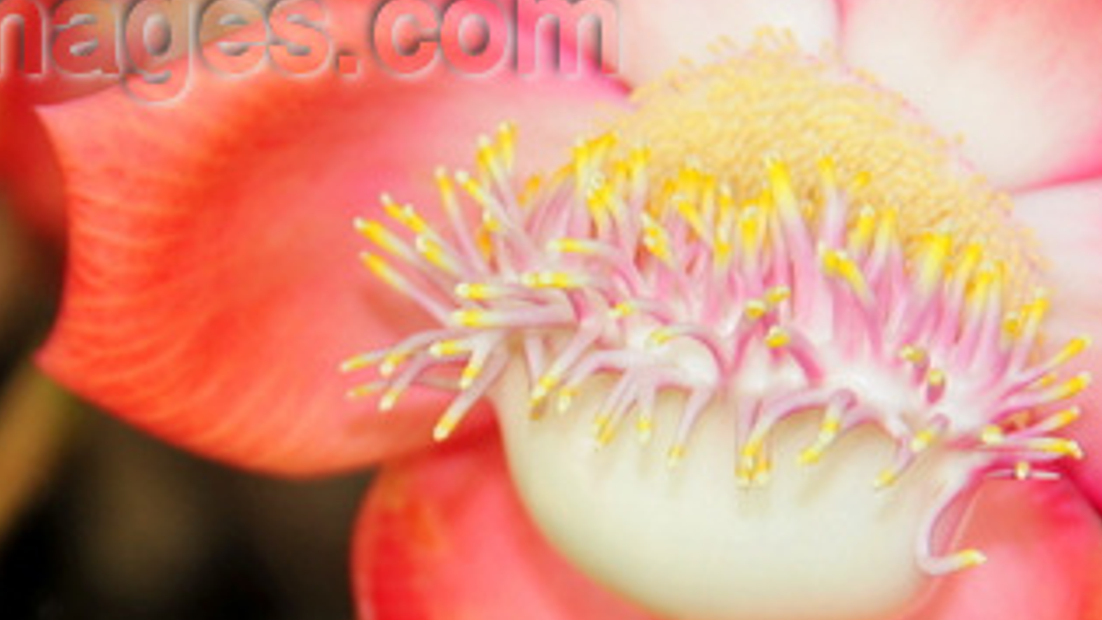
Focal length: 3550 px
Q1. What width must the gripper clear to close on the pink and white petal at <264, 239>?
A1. 40 millimeters

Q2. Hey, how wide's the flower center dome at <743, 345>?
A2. 45 millimeters

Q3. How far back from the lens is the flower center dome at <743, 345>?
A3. 221 millimeters

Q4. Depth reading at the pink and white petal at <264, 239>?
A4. 234 millimeters

